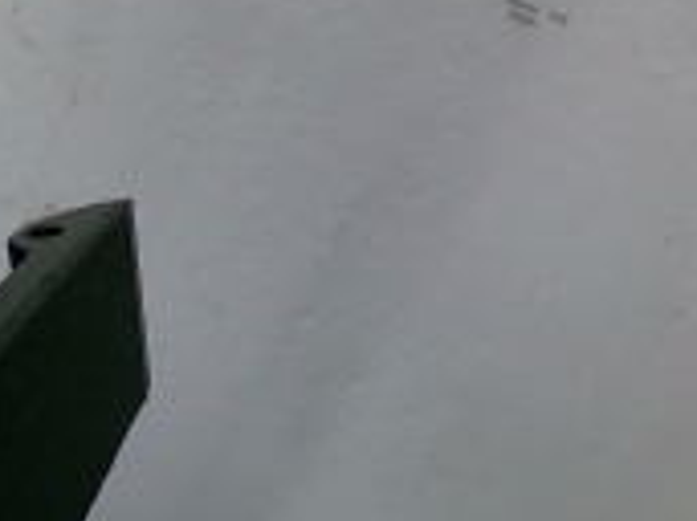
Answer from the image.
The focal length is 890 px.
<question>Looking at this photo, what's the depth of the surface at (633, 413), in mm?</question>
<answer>Approx. 244mm.</answer>
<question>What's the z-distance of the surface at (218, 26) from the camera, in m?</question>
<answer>Approx. 0.231m.</answer>
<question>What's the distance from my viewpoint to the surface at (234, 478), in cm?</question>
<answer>Approx. 25.9cm.</answer>
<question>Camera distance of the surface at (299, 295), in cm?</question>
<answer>Approx. 24.5cm.</answer>
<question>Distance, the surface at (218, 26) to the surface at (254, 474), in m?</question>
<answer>Approx. 0.126m.</answer>
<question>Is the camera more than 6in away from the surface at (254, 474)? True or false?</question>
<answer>True.</answer>
